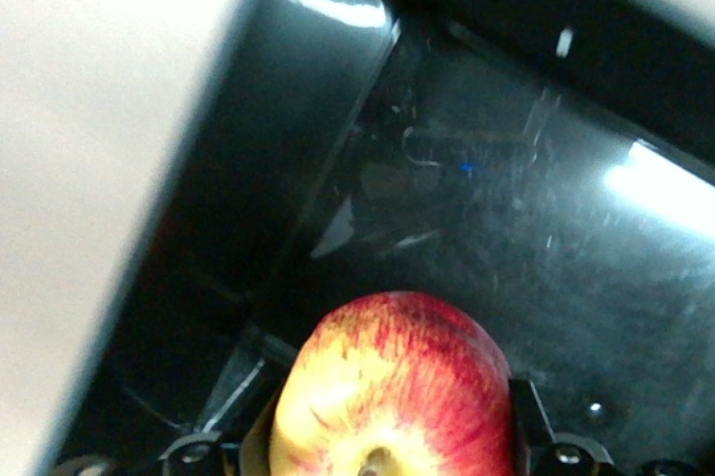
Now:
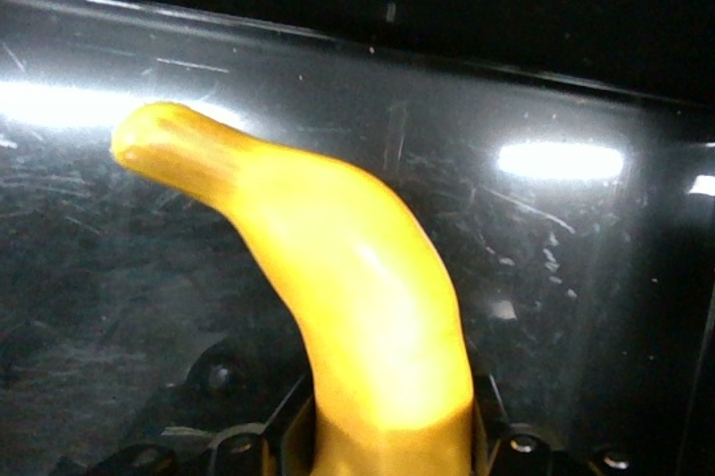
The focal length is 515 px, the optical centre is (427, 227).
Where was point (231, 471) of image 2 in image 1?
on the gripper
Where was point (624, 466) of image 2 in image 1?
on the gripper
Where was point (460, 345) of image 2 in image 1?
out of view
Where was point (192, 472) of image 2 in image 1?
on the gripper
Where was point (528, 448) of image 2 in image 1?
on the gripper
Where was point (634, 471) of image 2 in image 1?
on the gripper
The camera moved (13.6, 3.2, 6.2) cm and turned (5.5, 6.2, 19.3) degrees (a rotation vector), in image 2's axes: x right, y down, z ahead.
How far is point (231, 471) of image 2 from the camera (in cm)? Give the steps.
In image 1: it moves with the camera, so can't triangulate
Depth by eye ≈ 10.4 cm
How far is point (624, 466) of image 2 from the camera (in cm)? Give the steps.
In image 1: it moves with the camera, so can't triangulate
Depth by eye ≈ 10.6 cm
